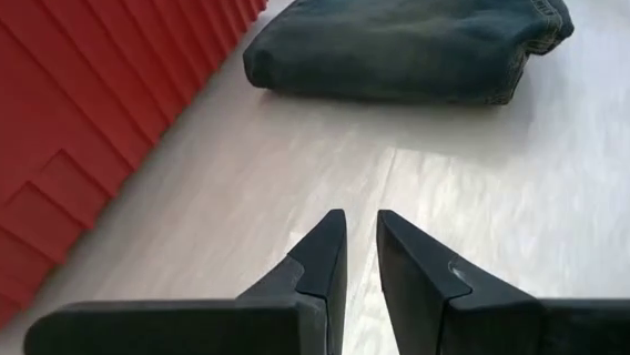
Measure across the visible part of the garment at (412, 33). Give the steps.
Physical span ≈ 28.2 cm
Edge pixels: (260, 33), (570, 33)
Apparent span = 570 - 260 = 310 px
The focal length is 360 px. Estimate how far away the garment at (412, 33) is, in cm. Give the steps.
Depth = focal length · physical span / apparent span = 360 · 28.2 / 310 = 32.7 cm
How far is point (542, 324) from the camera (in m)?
0.036
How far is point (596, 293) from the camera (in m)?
0.193
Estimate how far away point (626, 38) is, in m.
0.332
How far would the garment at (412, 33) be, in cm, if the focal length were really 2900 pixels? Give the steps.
Depth = focal length · physical span / apparent span = 2900 · 28.2 / 310 = 263.8 cm
